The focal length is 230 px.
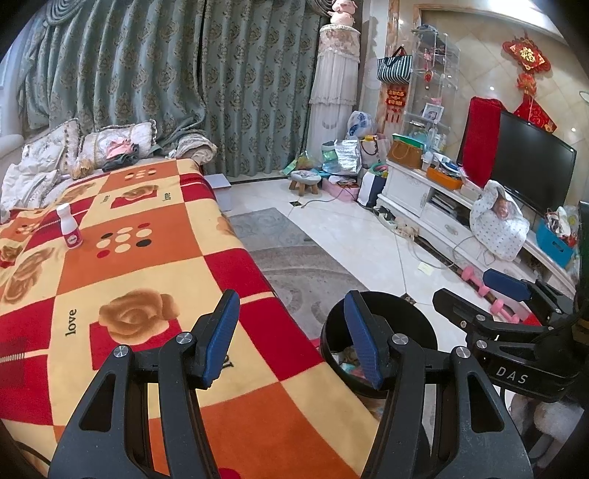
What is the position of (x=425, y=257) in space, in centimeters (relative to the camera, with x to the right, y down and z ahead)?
(89.7, 11.0, 133.8)

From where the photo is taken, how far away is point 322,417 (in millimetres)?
195

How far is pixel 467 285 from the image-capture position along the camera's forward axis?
44.60 inches

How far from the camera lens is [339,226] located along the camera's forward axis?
1.556 meters

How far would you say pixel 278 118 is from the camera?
2081 millimetres

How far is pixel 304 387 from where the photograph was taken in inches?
8.92

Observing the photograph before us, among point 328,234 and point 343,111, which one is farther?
point 343,111

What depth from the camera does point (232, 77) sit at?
1.605m

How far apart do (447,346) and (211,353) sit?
111.6cm

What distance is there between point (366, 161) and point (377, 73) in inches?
35.35

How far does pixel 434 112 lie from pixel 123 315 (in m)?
2.114

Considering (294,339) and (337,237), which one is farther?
(337,237)

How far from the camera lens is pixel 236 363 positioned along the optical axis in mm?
242

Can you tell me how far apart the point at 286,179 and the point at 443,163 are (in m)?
1.475

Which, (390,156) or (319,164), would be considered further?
(319,164)

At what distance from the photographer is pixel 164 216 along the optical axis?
50.3cm

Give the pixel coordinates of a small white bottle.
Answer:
(70,226)

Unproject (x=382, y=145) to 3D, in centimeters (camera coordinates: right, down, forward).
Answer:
(80.6, -84.8, 178.8)
